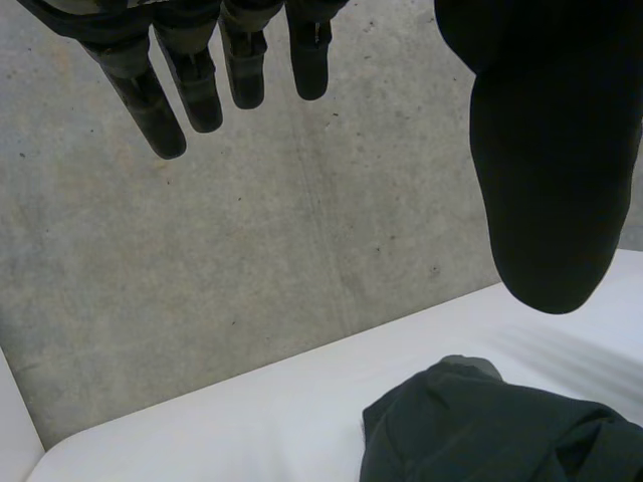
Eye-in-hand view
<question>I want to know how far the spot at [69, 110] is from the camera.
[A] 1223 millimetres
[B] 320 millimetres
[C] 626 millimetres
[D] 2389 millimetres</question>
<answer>[C]</answer>
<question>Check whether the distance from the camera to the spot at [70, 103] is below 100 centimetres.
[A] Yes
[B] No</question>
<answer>[A]</answer>
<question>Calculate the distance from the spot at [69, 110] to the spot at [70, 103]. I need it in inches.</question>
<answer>0.4 inches</answer>
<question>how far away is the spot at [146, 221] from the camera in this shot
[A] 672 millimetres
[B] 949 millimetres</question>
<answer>[A]</answer>
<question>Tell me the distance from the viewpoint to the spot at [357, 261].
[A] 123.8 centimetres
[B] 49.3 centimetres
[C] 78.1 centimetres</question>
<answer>[C]</answer>
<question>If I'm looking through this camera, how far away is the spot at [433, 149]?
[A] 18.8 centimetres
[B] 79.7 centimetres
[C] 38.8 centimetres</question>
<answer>[B]</answer>
